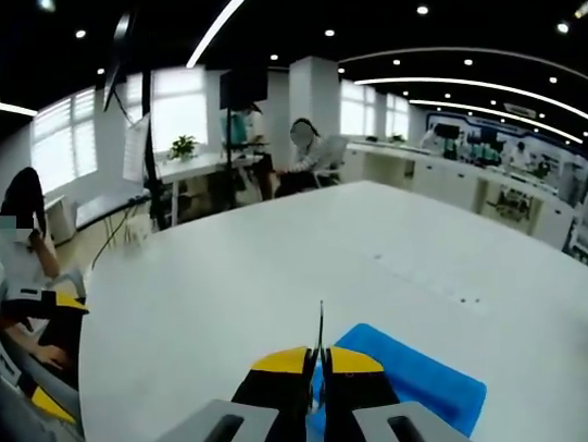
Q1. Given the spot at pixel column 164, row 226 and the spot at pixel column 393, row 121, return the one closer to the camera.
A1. the spot at pixel column 164, row 226

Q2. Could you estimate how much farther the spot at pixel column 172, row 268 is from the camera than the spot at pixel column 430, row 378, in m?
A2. around 0.270 m

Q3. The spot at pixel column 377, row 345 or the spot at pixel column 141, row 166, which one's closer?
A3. the spot at pixel column 377, row 345

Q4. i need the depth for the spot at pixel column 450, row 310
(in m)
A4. around 0.282 m

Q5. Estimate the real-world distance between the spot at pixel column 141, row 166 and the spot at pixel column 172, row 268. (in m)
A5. around 0.352 m

